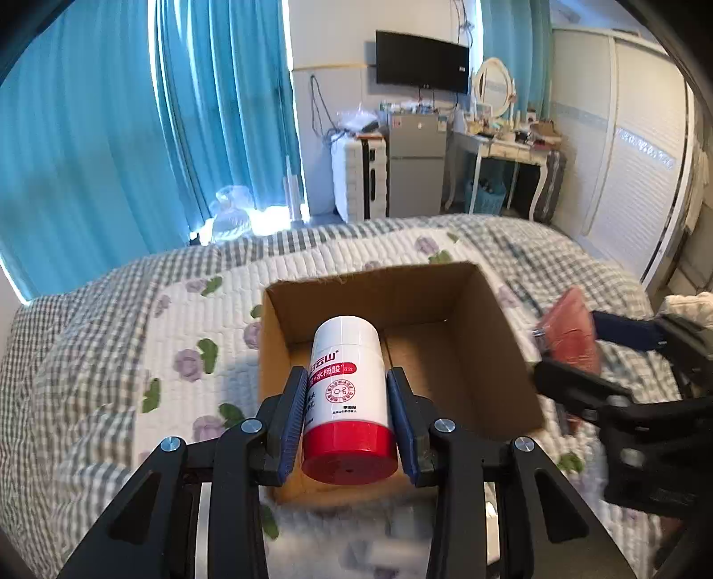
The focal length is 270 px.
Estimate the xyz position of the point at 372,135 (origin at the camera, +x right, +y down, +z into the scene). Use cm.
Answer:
(15.9, -99.8, 139.2)

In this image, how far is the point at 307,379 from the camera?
10.8cm

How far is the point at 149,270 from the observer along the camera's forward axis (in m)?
0.407

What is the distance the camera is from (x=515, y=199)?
2.014 metres

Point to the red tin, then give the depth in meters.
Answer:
[570, 332], 0.096 meters

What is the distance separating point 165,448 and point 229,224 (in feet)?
4.857

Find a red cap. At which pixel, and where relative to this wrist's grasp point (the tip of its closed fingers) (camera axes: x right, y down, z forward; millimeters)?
[350,451], offset (2, 8, -59)

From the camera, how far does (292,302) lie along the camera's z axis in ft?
0.840

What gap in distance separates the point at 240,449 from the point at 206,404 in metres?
0.250

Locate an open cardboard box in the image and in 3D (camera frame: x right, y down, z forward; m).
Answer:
[450, 289], at (0.116, -0.017, 0.287)

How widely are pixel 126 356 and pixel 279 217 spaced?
196.1cm

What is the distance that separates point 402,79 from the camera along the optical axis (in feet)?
4.540

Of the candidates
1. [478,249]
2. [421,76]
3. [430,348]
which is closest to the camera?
[430,348]

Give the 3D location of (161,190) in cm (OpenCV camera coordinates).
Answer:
(-118.6, -73.7, 136.8)

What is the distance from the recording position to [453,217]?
1.709 ft

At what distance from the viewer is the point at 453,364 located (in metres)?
0.309

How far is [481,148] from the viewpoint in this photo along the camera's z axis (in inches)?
55.80

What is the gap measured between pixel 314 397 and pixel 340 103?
2.015 meters

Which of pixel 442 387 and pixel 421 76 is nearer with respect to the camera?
pixel 442 387

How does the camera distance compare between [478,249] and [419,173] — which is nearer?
[478,249]
